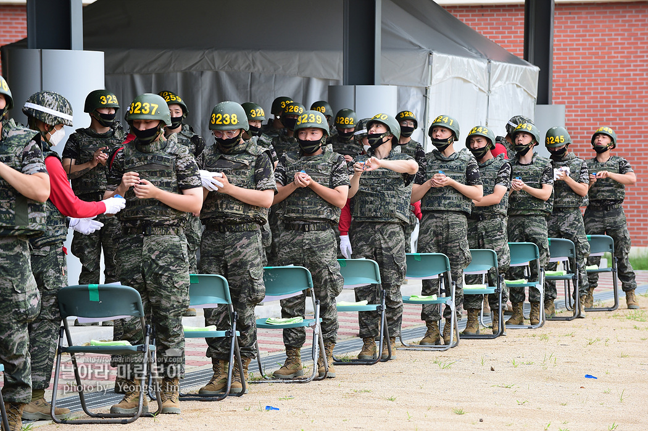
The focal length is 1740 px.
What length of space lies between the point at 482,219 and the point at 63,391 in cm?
743

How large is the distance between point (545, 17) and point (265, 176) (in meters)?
21.4

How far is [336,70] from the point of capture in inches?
1094

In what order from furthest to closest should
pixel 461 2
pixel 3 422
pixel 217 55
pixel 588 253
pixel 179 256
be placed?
pixel 461 2, pixel 217 55, pixel 588 253, pixel 179 256, pixel 3 422

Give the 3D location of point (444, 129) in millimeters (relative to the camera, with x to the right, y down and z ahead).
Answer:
(1194, -855, 17250)

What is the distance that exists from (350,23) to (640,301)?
18.8 feet

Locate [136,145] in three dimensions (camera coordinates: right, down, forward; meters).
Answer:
(-1.22, -0.45, 11.27)

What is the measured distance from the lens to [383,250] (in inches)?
621

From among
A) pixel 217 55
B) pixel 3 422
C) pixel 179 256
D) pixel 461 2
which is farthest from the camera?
pixel 461 2

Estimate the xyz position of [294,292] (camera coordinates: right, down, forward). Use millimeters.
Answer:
(-222, 585, 13203)

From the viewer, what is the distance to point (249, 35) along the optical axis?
90.8 feet

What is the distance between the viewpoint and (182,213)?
11.2 meters

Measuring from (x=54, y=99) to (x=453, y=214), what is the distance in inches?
253

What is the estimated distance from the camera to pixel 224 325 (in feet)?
41.3

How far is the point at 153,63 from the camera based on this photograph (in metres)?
27.0

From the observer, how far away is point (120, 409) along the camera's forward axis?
36.2 ft

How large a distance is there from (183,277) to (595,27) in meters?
26.5

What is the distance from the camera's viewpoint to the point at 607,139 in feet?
76.6

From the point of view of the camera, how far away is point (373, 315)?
51.7 ft

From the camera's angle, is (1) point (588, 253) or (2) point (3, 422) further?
(1) point (588, 253)

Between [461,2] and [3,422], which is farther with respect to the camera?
[461,2]

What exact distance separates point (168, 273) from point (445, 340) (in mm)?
6875

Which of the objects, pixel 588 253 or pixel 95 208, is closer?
pixel 95 208
